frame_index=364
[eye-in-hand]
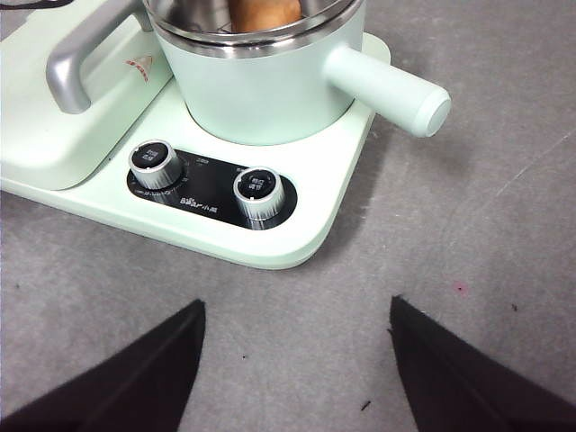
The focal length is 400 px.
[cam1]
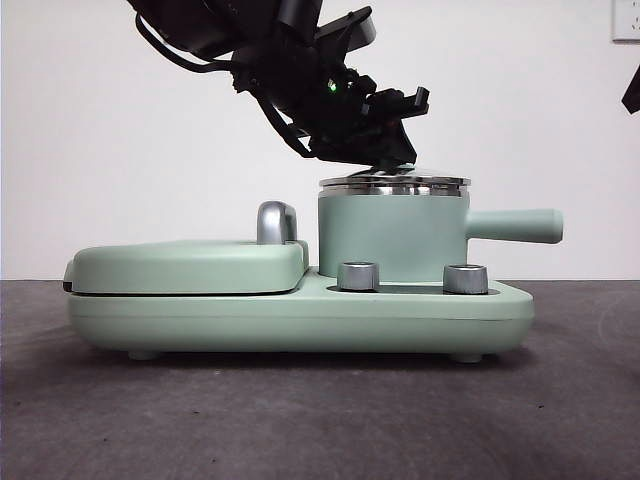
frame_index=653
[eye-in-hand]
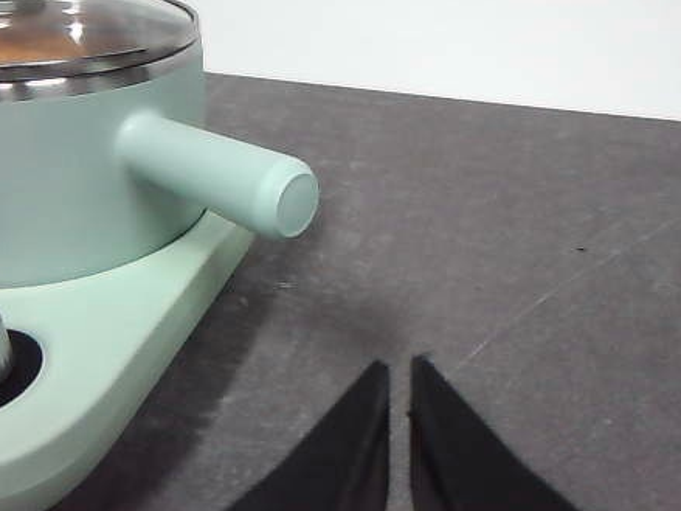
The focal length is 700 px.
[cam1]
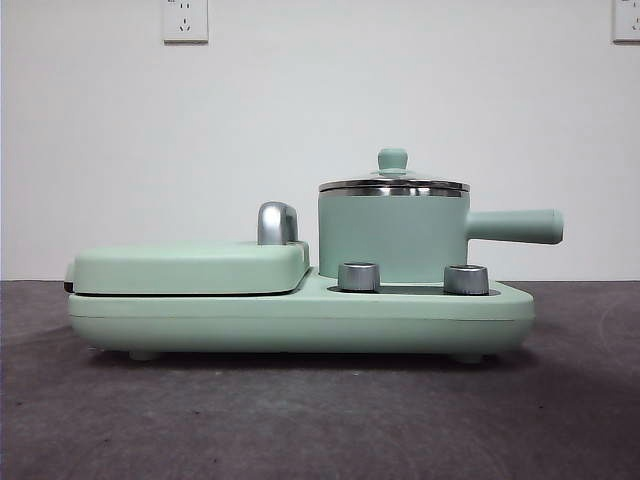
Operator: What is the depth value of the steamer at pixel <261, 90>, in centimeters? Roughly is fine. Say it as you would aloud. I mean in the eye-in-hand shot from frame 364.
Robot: twenty-eight centimetres
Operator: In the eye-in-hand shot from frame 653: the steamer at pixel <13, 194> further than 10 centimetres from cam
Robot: yep
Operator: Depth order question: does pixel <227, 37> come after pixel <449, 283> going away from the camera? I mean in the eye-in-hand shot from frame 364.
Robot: nope
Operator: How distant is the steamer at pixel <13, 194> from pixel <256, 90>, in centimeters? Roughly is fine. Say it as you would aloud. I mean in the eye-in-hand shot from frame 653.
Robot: forty-five centimetres
